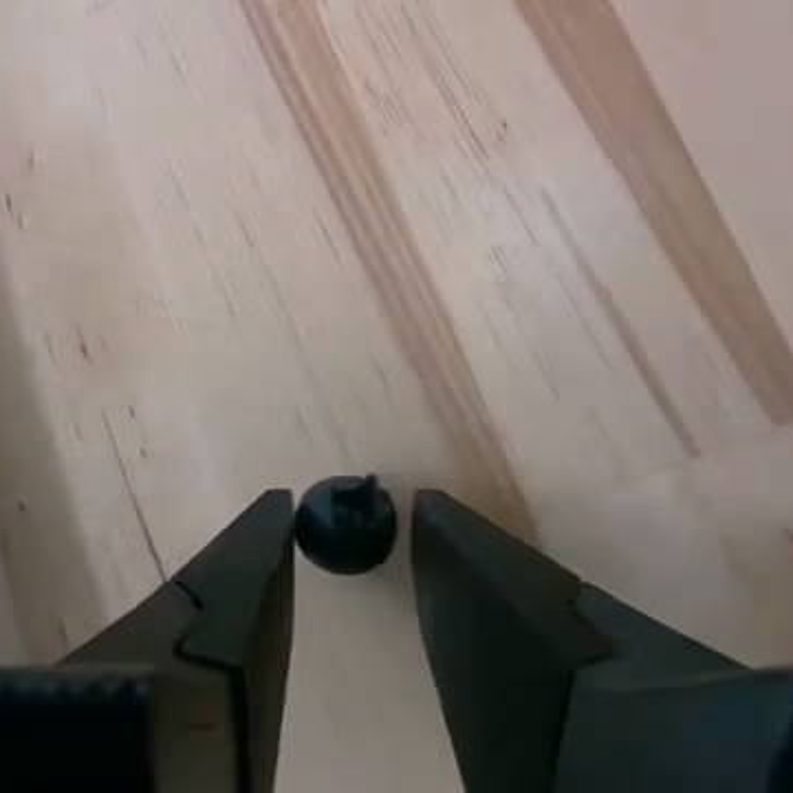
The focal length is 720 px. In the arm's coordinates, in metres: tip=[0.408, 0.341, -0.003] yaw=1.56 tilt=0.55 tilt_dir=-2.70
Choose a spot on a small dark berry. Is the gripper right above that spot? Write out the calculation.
Small dark berry: at (344, 525)
Going straight down, the gripper lands at: (365, 527)
Offset right in the image: about -0.002 m
Offset up in the image: about 0.000 m
Image right, in the arm's axes = (cos(yaw), sin(yaw)) = (cos(1.56), sin(1.56)) = (0.011, 1.000)
Image up, in the arm's axes = (-sin(yaw), cos(yaw)) = (-1.000, 0.011)
Move = offset right * image right + offset up * image up = -0.002 * (0.011, 1.000) + 0.000 * (-1.000, 0.011) = (0.000, -0.002) m
Target = tip + move = (0.408, 0.341) + (0.000, -0.002) = (0.408, 0.339) m
Length of the move = sqrt(0.000^2 + (-0.002)^2) = 0.002 m
Lined up (within 0.02 m)? 0.002 < 0.02, so yes
